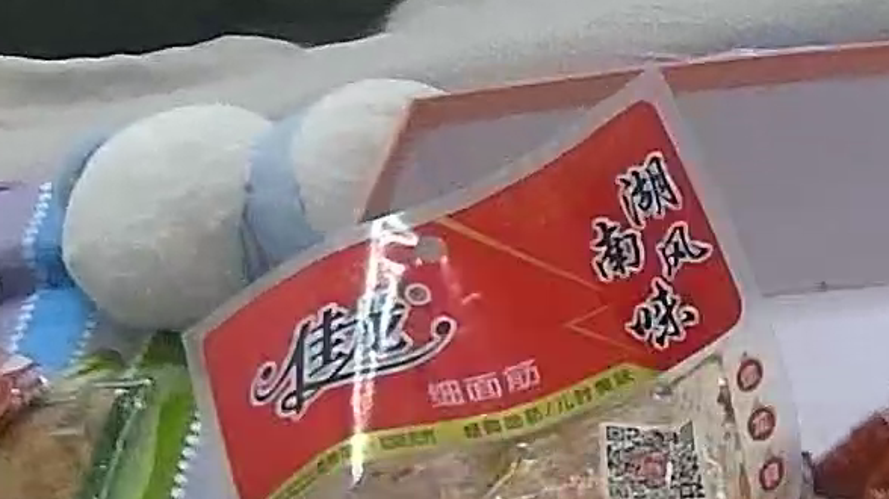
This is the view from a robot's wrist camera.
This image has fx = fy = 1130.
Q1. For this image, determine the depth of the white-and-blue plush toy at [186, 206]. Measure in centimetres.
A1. Estimated at 50.6cm.

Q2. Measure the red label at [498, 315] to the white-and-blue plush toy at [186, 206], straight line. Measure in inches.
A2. 14.9in

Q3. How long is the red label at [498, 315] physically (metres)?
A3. 0.086m, roughly.

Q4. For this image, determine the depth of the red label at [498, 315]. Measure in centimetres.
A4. 17.5cm.

